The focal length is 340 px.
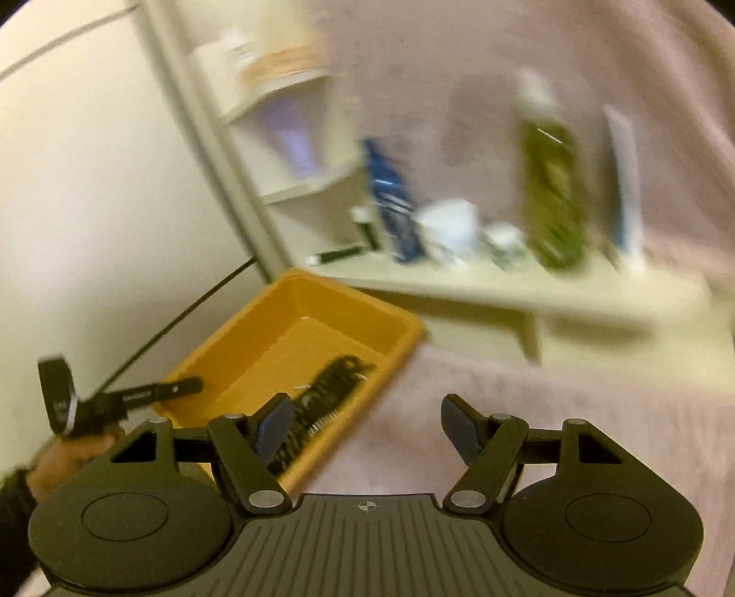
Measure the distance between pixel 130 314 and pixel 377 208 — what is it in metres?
0.462

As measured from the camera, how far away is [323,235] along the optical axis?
1.651ft

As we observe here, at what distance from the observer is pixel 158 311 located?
53.3 centimetres

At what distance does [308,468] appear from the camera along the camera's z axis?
295 millimetres

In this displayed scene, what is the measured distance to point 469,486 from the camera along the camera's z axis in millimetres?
60

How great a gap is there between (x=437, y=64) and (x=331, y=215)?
292mm

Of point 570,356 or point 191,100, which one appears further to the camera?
point 191,100

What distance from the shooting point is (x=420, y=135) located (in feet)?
1.016

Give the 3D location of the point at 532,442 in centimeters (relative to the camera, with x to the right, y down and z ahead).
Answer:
(4.4, 3.3, 7.9)

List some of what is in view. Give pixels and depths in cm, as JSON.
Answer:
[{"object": "beads", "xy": [331, 381], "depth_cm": 37.8}]

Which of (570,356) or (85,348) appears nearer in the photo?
(570,356)

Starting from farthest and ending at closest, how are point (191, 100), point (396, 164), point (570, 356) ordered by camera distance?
point (191, 100) → point (396, 164) → point (570, 356)

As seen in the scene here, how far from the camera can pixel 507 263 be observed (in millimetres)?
301

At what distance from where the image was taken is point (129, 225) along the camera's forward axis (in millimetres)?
470

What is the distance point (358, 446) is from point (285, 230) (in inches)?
11.92

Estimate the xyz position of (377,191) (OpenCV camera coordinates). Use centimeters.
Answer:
(1.3, -13.4, 34.4)

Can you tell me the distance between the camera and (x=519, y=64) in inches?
7.86

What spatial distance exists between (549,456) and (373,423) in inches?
10.93
